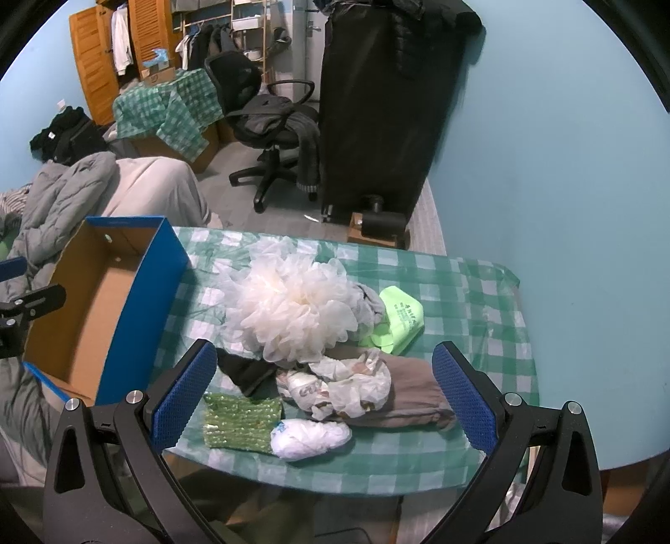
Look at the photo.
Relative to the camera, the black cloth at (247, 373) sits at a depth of 0.285 m.
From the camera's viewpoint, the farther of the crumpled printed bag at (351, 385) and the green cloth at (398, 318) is the green cloth.
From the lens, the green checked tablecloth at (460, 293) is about 0.402 m away.
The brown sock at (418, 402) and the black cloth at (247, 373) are 0.210 m apart.
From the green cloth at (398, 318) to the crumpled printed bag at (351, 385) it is 0.148 m.
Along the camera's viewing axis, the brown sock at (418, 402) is 0.267 m out.
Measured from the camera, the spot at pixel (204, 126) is 1.515 m away.
